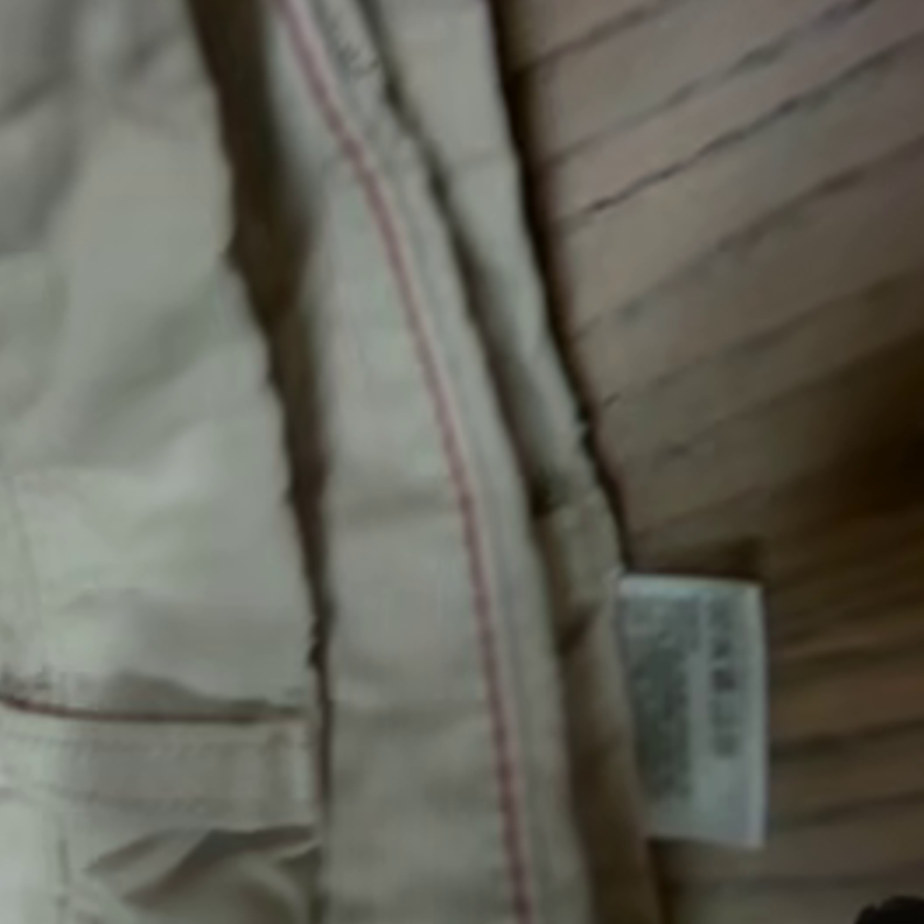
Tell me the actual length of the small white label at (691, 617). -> It measures roughly 1.4 in.
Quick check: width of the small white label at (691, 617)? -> I'd estimate 0.6 in.
